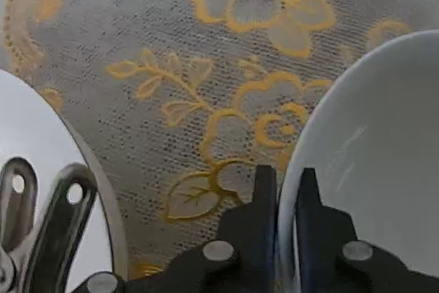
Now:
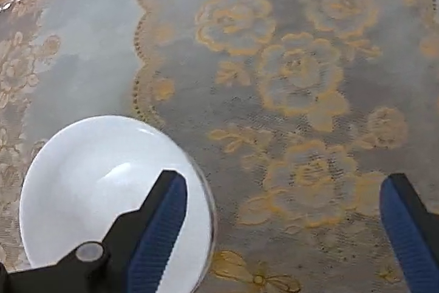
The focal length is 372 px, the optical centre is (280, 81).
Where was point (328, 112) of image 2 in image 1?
[303, 25]
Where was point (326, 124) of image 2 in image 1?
[300, 45]
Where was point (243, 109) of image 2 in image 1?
[163, 26]
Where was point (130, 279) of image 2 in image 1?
on the gripper
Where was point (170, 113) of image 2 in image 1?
[53, 40]
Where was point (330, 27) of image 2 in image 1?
out of view
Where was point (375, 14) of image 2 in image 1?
out of view
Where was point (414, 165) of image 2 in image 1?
out of view
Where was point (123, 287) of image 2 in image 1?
on the gripper
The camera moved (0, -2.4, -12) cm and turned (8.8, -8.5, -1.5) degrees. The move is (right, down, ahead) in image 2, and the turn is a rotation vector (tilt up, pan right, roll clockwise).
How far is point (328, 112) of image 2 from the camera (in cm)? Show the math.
Same point in image 1: (303, 25)
Lens distortion: small
Without the rotation = (303, 25) rotated by (-8.8, 8.5, 1.5) degrees = (360, 83)
Parallax in x = 360 - 328 = 32 px
Pixels from centre = 360 - 280 = 80 px
Depth = (focal length · move right - pixels from centre · move ahead) / parallax = (372 · 0 - 80 · (-12)) / 32 = (0 - (-960)) / 32 = 960 / 32 = 30.0 cm
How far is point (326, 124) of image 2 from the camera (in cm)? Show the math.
Same point in image 1: (300, 45)
Lens distortion: small
Without the rotation = (300, 45) rotated by (-8.8, 8.5, 1.5) degrees = (356, 104)
Parallax in x = 356 - 326 = 30 px
Pixels from centre = 356 - 280 = 76 px
Depth = (focal length · move right - pixels from centre · move ahead) / parallax = (372 · 0 - 76 · (-12)) / 30 = (0 - (-912)) / 30 = 912 / 30 = 30.4 cm
